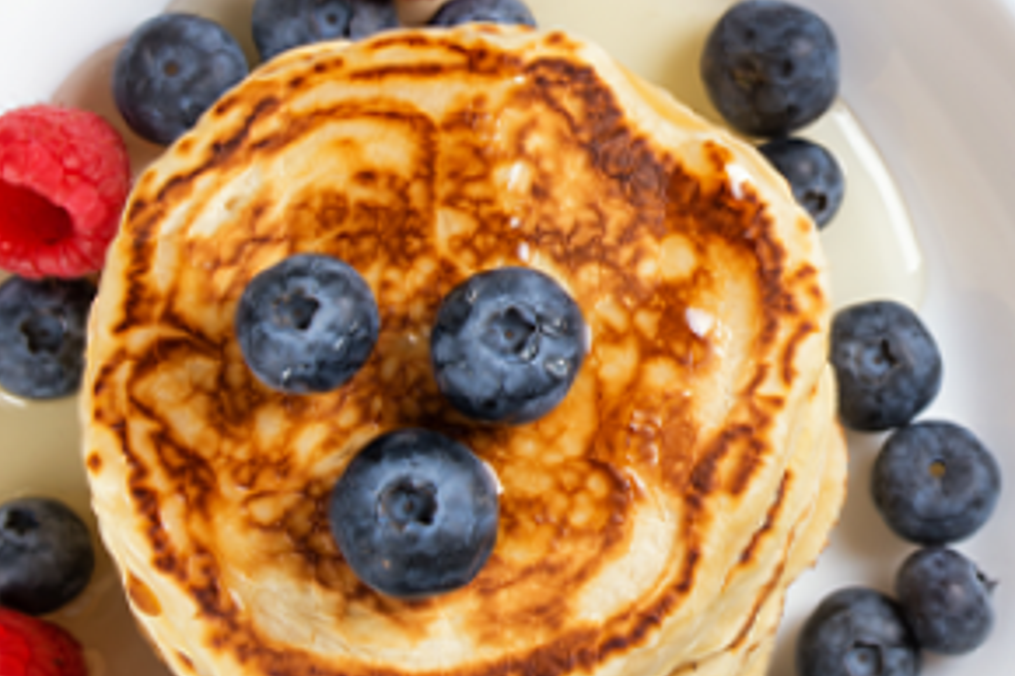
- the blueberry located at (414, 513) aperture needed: 1.6 cm
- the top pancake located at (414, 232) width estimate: 8.0 cm
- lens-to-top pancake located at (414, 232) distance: 23.2 cm
